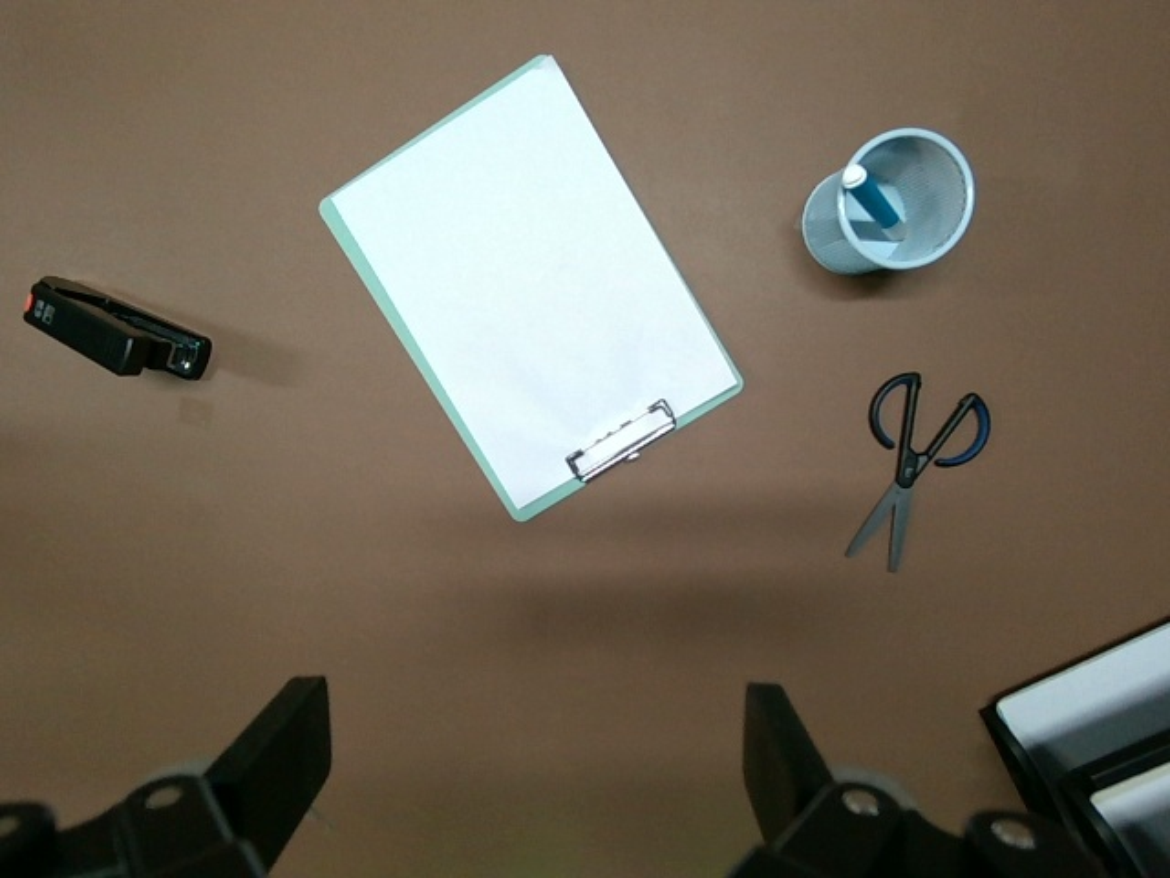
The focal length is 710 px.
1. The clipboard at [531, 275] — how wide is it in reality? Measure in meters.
The breadth of the clipboard at [531, 275] is about 0.222 m.
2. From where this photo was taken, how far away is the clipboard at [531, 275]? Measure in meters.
Relative to the camera, the clipboard at [531, 275] sits at a depth of 0.573 m.
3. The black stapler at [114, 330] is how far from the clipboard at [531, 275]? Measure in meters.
Taking depth into account, the clipboard at [531, 275] and the black stapler at [114, 330] are 0.309 m apart.
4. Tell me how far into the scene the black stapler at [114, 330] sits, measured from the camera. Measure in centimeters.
The depth of the black stapler at [114, 330] is 50.9 cm.
